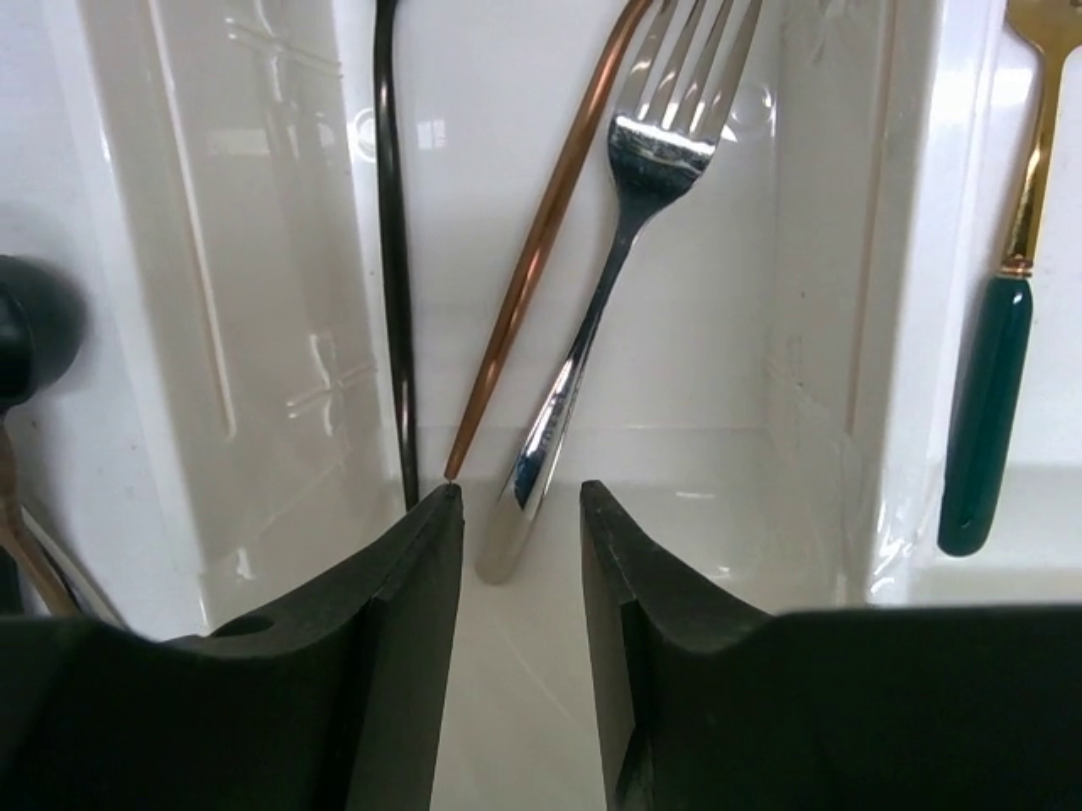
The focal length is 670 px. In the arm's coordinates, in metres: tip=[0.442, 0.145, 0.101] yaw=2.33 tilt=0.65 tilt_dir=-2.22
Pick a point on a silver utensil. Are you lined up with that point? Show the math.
Silver utensil: at (663, 136)
Spot straight below the gripper: (552, 425)
Error right in the picture ~ 0.032 m
Error up in the picture ~ 0.083 m
Picture right, in the arm's axes = (cos(yaw), sin(yaw)) = (cos(2.33), sin(2.33)) = (-0.688, 0.725)
Picture up, in the arm's axes = (-sin(yaw), cos(yaw)) = (-0.725, -0.688)
Move = error right * picture right + error up * picture up = 0.032 * (-0.688, 0.725) + 0.083 * (-0.725, -0.688) = (-0.082, -0.034) m
Goal = tip + move = (0.442, 0.145) + (-0.082, -0.034) = (0.360, 0.111) m
Distance to move = sqrt((-0.082)**2 + (-0.034)**2) = 0.089 m
Lined up (within 0.02 m)? 0.089 >= 0.02, so no
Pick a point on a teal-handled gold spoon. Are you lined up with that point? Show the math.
Teal-handled gold spoon: at (1001, 372)
Spot straight below the gripper: (552, 425)
Error right in the picture ~ 0.125 m
Error up in the picture ~ 0.020 m
Picture right, in the arm's axes = (cos(yaw), sin(yaw)) = (cos(2.33), sin(2.33)) = (-0.688, 0.725)
Picture up, in the arm's axes = (-sin(yaw), cos(yaw)) = (-0.725, -0.688)
Move = error right * picture right + error up * picture up = 0.125 * (-0.688, 0.725) + 0.020 * (-0.725, -0.688) = (-0.100, 0.077) m
Goal = tip + move = (0.442, 0.145) + (-0.100, 0.077) = (0.342, 0.222) m
Distance to move = sqrt((-0.100)**2 + 0.077**2) = 0.126 m
Lined up (within 0.02 m)? 0.126 >= 0.02, so no
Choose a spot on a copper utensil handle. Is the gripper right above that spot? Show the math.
Copper utensil handle: at (577, 147)
Spot straight below the gripper: (552, 425)
Error right in the picture ~ 0.008 m
Error up in the picture ~ 0.081 m
Picture right, in the arm's axes = (cos(yaw), sin(yaw)) = (cos(2.33), sin(2.33)) = (-0.688, 0.725)
Picture up, in the arm's axes = (-sin(yaw), cos(yaw)) = (-0.725, -0.688)
Move = error right * picture right + error up * picture up = 0.008 * (-0.688, 0.725) + 0.081 * (-0.725, -0.688) = (-0.064, -0.050) m
Goal = tip + move = (0.442, 0.145) + (-0.064, -0.050) = (0.378, 0.095) m
Distance to move = sqrt((-0.064)**2 + (-0.050)**2) = 0.081 m
Lined up (within 0.02 m)? 0.081 >= 0.02, so no
